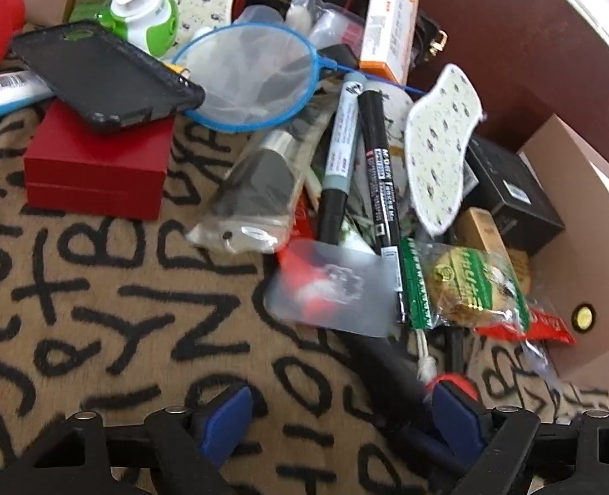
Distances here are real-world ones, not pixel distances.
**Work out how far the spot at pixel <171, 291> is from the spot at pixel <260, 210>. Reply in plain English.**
The estimated distance from the spot at pixel <260, 210> to the spot at pixel <171, 291> is 6.0 cm.

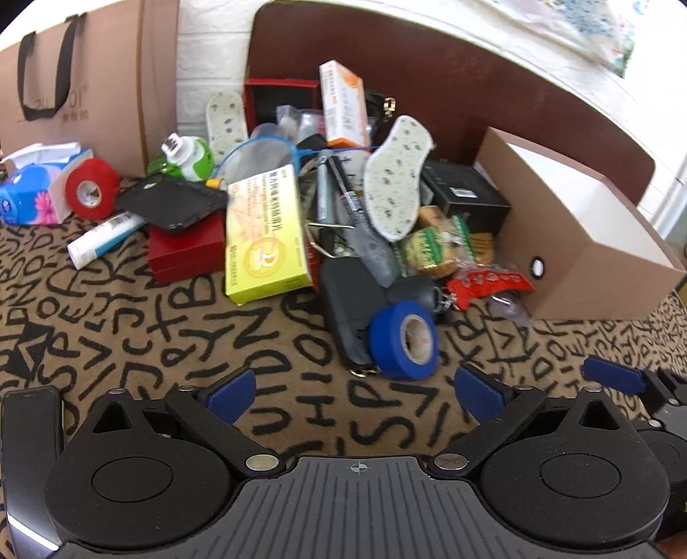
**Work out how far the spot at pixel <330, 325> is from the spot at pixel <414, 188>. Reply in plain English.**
The estimated distance from the spot at pixel <414, 188> to the spot at pixel <330, 325> is 20.2 cm.

